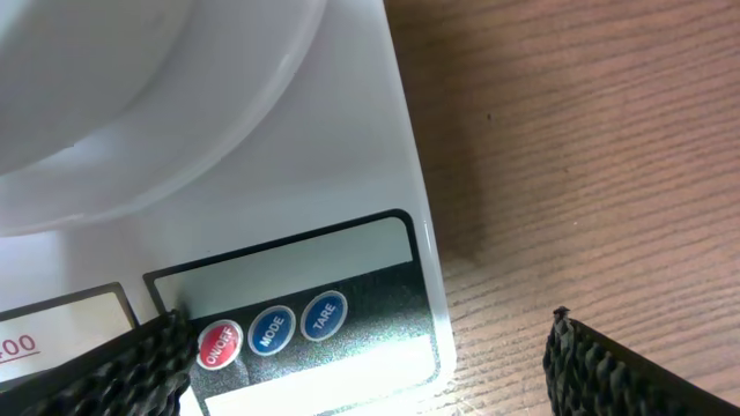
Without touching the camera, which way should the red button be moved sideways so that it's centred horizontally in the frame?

right

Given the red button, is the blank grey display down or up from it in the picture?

up

